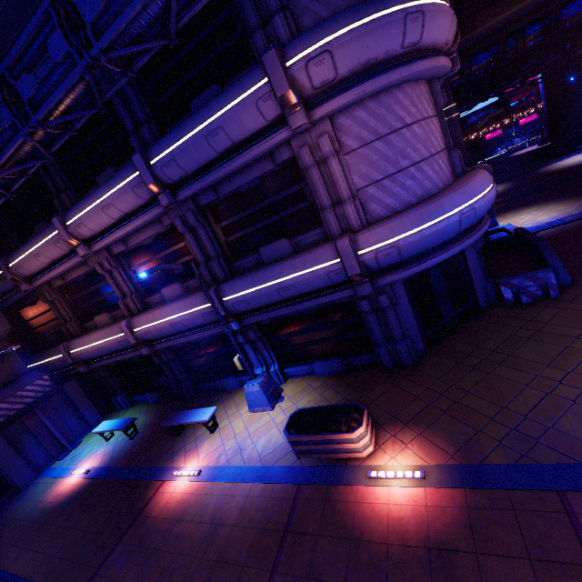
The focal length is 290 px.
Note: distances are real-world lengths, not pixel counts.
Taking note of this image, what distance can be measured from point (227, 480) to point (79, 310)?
12.0 metres

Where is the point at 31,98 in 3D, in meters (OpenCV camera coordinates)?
(-5.69, -4.22, 6.38)

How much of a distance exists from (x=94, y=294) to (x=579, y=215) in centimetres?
2364

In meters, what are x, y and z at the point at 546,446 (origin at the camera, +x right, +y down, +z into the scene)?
(4.90, 2.98, 5.57)

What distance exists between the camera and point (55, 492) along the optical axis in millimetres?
11406

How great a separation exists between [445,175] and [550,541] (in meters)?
8.50

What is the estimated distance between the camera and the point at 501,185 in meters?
27.2

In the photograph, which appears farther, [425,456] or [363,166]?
[363,166]

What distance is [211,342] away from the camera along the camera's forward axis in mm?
12680

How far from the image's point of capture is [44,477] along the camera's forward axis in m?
12.9

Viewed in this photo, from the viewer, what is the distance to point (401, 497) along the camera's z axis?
19.2ft

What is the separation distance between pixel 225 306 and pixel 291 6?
8.21 metres

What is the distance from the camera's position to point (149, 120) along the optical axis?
9.19 m

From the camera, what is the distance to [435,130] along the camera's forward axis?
336 inches

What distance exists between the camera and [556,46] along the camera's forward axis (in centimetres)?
1449

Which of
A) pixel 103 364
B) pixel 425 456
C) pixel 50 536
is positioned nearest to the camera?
pixel 425 456

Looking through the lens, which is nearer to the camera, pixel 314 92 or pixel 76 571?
pixel 314 92

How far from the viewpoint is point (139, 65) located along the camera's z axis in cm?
624

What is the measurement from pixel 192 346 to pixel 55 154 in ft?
30.4

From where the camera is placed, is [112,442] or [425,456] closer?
[425,456]

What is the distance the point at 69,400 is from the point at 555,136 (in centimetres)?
5205

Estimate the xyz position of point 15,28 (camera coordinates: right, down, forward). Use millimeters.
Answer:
(-6817, -6480, 7188)

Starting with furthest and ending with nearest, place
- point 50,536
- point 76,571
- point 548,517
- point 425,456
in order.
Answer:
point 50,536, point 76,571, point 425,456, point 548,517
